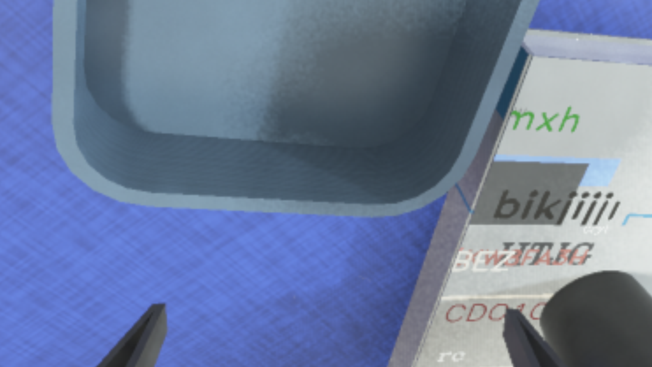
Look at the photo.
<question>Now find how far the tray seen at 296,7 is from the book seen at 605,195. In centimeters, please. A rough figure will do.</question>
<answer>about 14cm</answer>
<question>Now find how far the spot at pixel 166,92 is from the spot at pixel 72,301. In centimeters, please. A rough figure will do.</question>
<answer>about 10cm</answer>
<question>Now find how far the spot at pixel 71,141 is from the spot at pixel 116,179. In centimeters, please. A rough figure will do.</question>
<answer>about 2cm</answer>
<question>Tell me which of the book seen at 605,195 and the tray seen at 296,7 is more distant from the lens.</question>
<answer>the book</answer>
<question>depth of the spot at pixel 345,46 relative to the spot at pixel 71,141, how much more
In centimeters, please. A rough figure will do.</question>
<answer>about 3cm</answer>
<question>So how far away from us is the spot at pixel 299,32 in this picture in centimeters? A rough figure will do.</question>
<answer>about 22cm</answer>
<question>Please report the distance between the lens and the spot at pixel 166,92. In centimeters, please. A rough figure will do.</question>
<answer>about 23cm</answer>
